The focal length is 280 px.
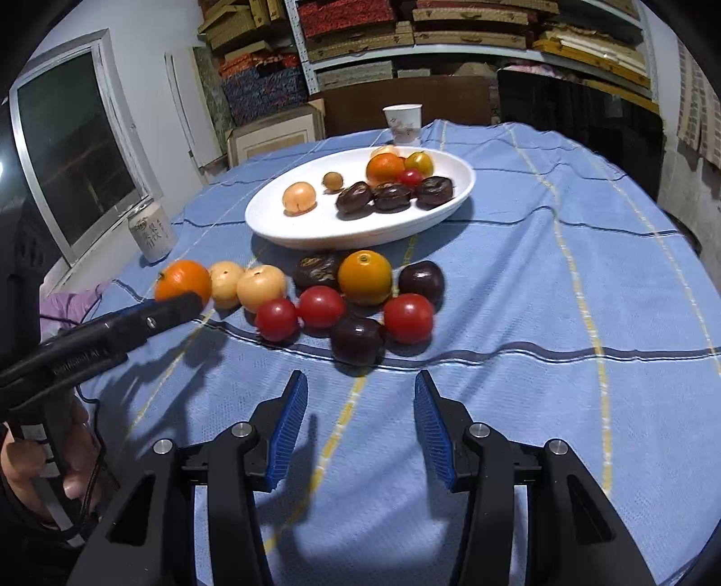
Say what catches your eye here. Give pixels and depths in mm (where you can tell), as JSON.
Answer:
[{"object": "plate", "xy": [289, 230]}, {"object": "table", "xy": [563, 316], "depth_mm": 152}]

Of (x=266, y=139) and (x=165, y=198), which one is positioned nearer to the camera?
(x=165, y=198)

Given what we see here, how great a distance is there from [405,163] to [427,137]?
28.8 cm

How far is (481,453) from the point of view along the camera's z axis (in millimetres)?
64

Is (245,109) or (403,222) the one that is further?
(245,109)

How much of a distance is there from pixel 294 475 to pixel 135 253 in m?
0.512

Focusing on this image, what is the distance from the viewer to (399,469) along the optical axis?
112 millimetres

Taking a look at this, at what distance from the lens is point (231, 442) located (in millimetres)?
67

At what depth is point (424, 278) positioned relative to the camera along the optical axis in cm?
17.1

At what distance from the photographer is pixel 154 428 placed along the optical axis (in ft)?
0.482

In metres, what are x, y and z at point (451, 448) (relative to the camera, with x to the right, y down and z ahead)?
(0.025, 0.040, 0.069)

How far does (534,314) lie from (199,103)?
6.040 feet

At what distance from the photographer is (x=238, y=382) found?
168 mm

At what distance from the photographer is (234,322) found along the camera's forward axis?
20.9 cm

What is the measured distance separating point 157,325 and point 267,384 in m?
0.077

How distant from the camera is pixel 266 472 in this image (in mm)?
61

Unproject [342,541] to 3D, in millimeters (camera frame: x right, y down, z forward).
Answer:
(-9, 104, 91)

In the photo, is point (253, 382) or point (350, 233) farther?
point (350, 233)
